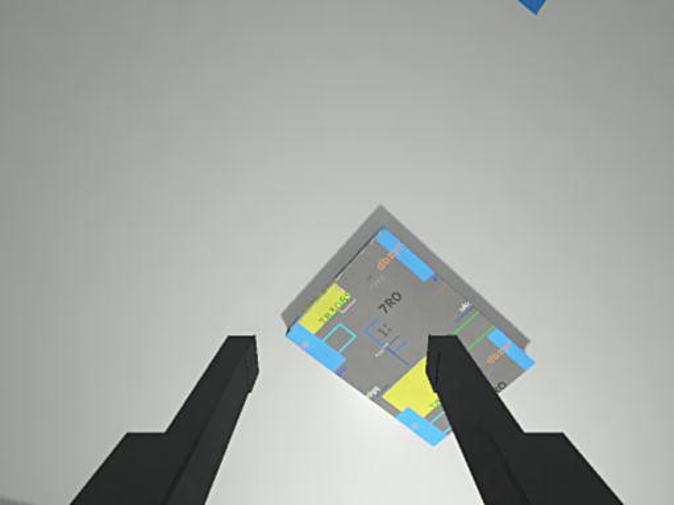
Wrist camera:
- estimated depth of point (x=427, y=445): 37.3 centimeters
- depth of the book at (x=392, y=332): 31.0 centimeters
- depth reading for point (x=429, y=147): 27.9 centimeters
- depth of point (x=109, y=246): 30.3 centimeters
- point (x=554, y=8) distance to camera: 25.0 centimeters
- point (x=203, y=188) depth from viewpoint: 28.8 centimeters
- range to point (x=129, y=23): 25.2 centimeters
